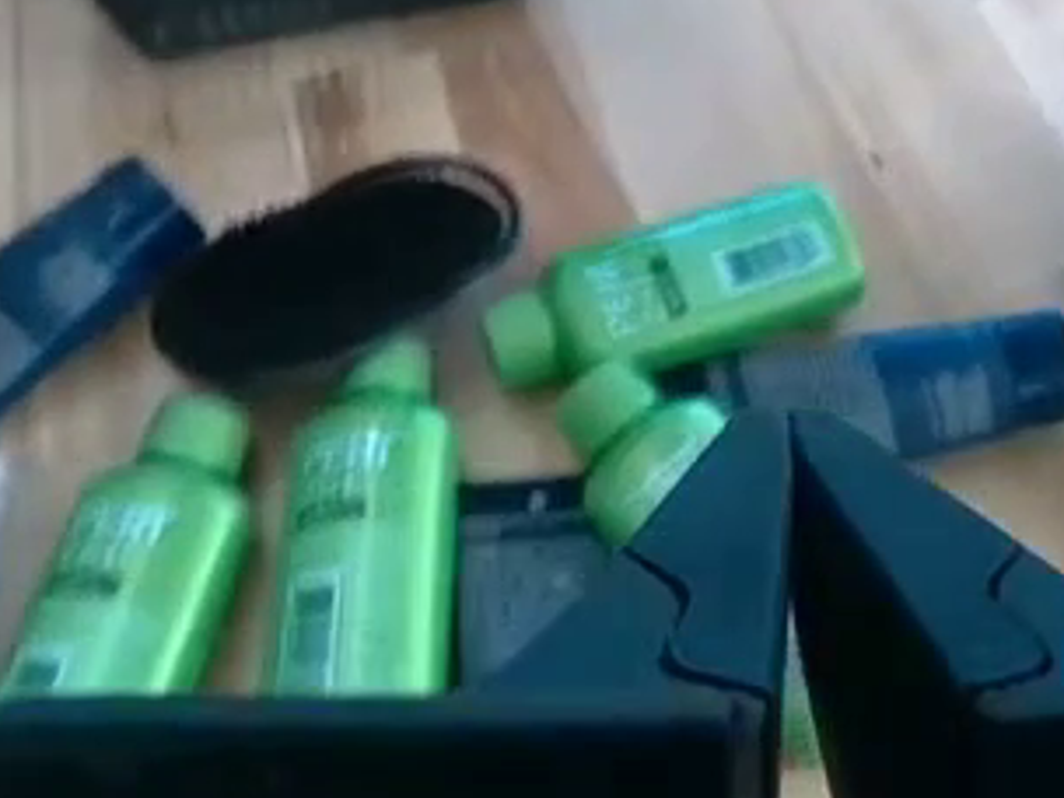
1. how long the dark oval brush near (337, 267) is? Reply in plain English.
around 96mm
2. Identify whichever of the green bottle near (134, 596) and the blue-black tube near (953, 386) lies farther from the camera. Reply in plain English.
The blue-black tube is the more distant one.
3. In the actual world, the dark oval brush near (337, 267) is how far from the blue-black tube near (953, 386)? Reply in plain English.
Roughly 160mm.
